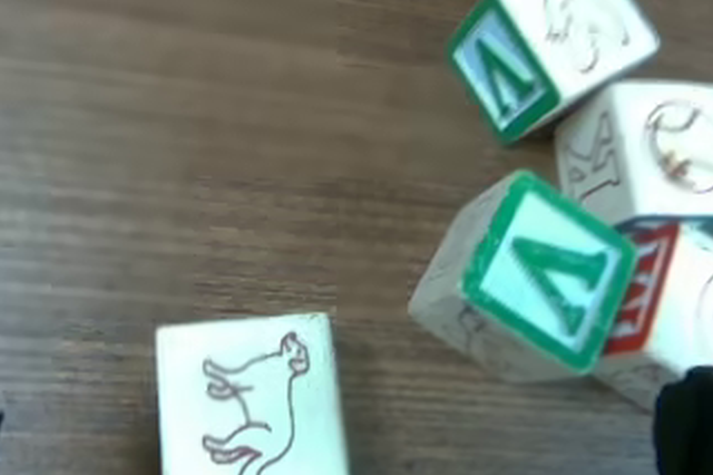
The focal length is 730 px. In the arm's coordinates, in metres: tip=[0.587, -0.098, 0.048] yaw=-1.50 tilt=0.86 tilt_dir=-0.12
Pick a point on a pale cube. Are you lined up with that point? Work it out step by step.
Pale cube: at (651, 152)
Spot straight below the gripper: (295, 414)
Error right in the image ≈ 0.075 m
Error up in the image ≈ 0.054 m
Image right, in the arm's axes = (cos(yaw), sin(yaw)) = (cos(-1.50), sin(-1.50)) = (0.071, -0.997)
Image up, in the arm's axes = (-sin(yaw), cos(yaw)) = (0.997, 0.071)
Move = error right · image right + error up · image up = 0.075 · (0.071, -0.997) + 0.054 · (0.997, 0.071) = (0.059, -0.071) m
New position = tip + move = (0.587, -0.098) + (0.059, -0.071) = (0.646, -0.169) m
Distance to move = √(0.059² + (-0.071)²) = 0.092 m
Lined up (within 0.02 m)? 0.092 ≥ 0.02, so no
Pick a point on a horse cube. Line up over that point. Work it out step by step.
Horse cube: at (250, 395)
Spot straight below the gripper: (295, 414)
Error right in the image ≈ -0.008 m
Error up in the image ≈ 0.004 m
Image right, in the arm's axes = (cos(yaw), sin(yaw)) = (cos(-1.50), sin(-1.50)) = (0.071, -0.997)
Image up, in the arm's axes = (-sin(yaw), cos(yaw)) = (0.997, 0.071)
Move = error right · image right + error up · image up = -0.008 · (0.071, -0.997) + 0.004 · (0.997, 0.071) = (0.003, 0.008) m
New position = tip + move = (0.587, -0.098) + (0.003, 0.008) = (0.590, -0.090) m
Distance to move = √(0.003² + 0.008²) = 0.009 m
Lined up before the move (within 0.02 m)? 0.009 < 0.02, so yes
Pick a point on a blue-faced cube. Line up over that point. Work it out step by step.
Blue-faced cube: at (555, 34)
Spot straight below the gripper: (295, 414)
Error right in the image ≈ 0.056 m
Error up in the image ≈ 0.079 m
Image right, in the arm's axes = (cos(yaw), sin(yaw)) = (cos(-1.50), sin(-1.50)) = (0.071, -0.997)
Image up, in the arm's axes = (-sin(yaw), cos(yaw)) = (0.997, 0.071)
Move = error right · image right + error up · image up = 0.056 · (0.071, -0.997) + 0.079 · (0.997, 0.071) = (0.083, -0.050) m
New position = tip + move = (0.587, -0.098) + (0.083, -0.050) = (0.670, -0.148) m
Distance to move = √(0.083² + (-0.050)²) = 0.097 m
Lined up before the move (within 0.02 m)? 0.097 ≥ 0.02, so no
